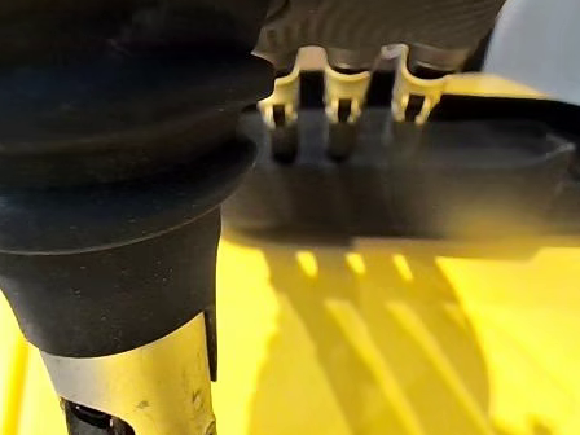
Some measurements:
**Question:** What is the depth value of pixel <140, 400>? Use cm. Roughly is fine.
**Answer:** 7

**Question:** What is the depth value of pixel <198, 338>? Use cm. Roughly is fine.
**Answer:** 7

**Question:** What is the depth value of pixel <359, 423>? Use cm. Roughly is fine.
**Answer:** 13

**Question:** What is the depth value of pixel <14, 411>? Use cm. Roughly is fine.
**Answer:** 13

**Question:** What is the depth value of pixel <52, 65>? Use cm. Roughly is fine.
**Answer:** 4

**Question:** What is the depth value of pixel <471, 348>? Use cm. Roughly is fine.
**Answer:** 16

